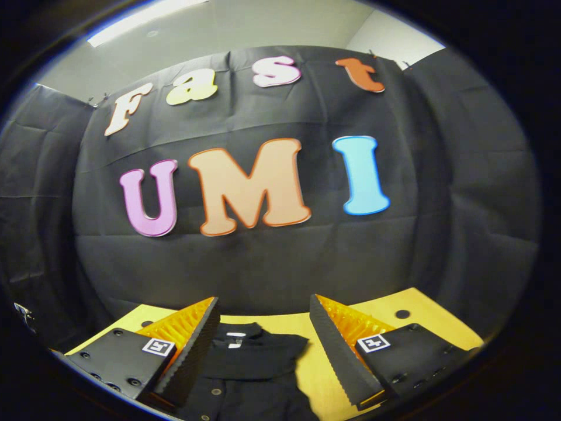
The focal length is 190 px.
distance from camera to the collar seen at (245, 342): 384 millimetres.
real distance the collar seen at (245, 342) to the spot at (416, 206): 788 millimetres.
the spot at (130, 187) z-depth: 574 millimetres.
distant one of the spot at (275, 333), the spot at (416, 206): The spot at (416, 206).
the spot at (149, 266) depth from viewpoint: 578 millimetres.
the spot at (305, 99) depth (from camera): 614 millimetres.
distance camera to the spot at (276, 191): 600 millimetres.
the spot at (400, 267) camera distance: 616 millimetres.
